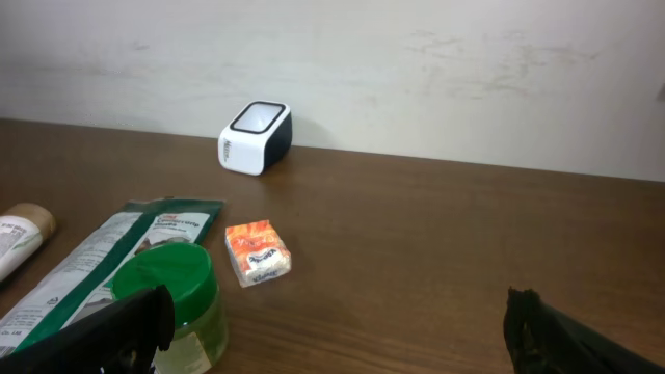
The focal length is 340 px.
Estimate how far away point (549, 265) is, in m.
0.36
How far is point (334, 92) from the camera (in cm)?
59.9
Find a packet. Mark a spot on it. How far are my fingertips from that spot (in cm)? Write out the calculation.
Where the fingertips would meet: pixel (328, 309), depth ≈ 9.5 cm
Packet: pixel (260, 254), depth ≈ 33.8 cm
Forward = object depth - fingertip depth = 33.8 - 9.5 = 24.3 cm
Right of the fingertips ≈ -6.9 cm
Down from the fingertips ≈ 3.3 cm
Straight-line distance = sqrt(forward^2 + right^2 + down^2) = sqrt(24.3^2 + (-6.9)^2 + 3.3^2) = 25.5 cm
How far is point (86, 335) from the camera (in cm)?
6.7
